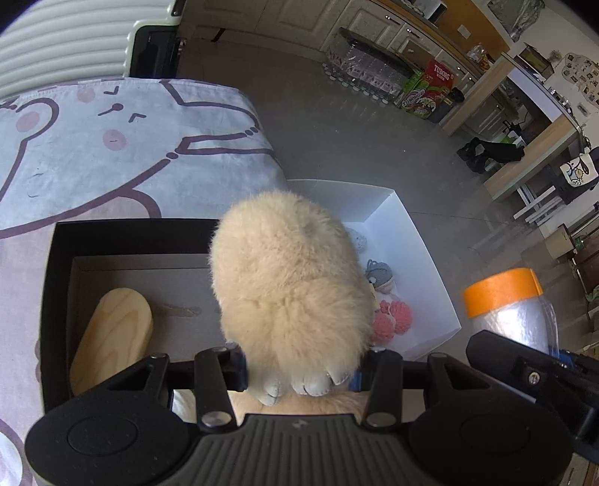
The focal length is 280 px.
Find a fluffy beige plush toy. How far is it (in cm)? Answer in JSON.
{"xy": [294, 296], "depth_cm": 11.0}
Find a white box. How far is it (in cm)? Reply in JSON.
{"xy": [371, 209], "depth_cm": 57.5}
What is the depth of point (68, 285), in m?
0.15
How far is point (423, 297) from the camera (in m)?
0.50
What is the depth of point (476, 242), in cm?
88.9
